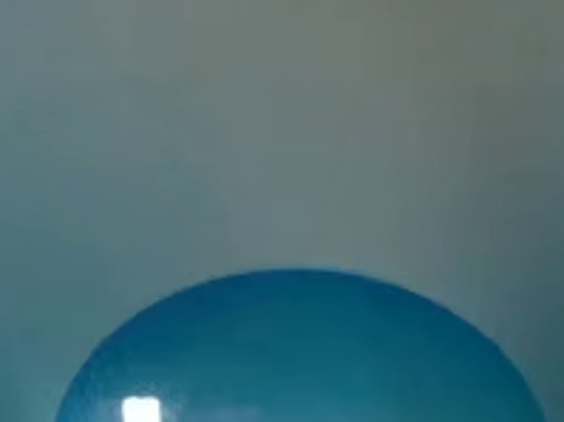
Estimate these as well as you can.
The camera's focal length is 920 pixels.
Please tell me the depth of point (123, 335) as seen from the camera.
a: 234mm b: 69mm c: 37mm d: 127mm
b: 69mm
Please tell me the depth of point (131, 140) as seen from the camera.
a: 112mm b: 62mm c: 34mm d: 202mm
b: 62mm
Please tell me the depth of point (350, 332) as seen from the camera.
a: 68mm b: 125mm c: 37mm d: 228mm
a: 68mm
